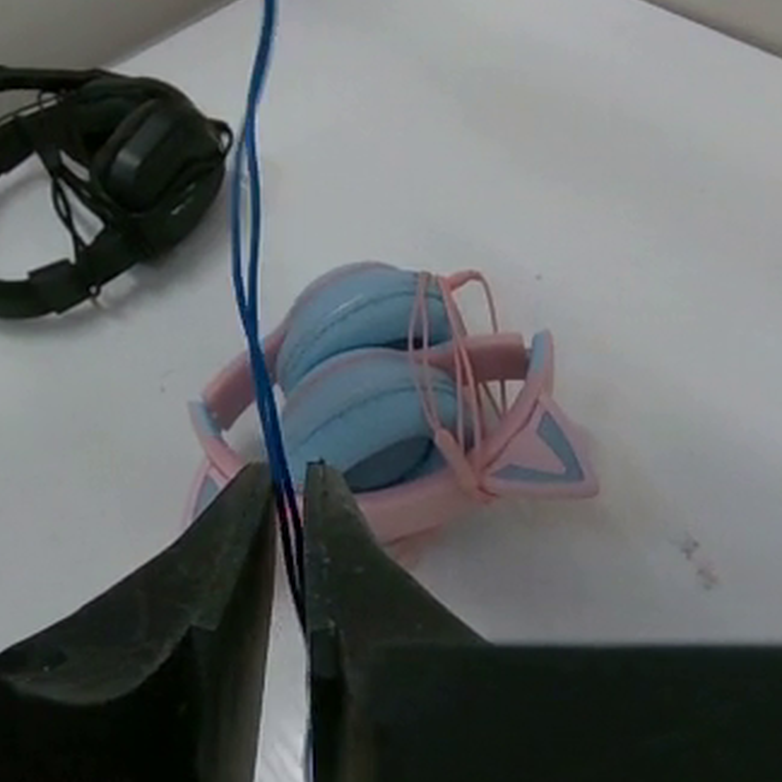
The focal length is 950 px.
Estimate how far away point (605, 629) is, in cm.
38.2
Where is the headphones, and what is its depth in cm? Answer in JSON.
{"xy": [123, 145], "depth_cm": 52.6}
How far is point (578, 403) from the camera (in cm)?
45.3
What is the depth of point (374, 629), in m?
0.085
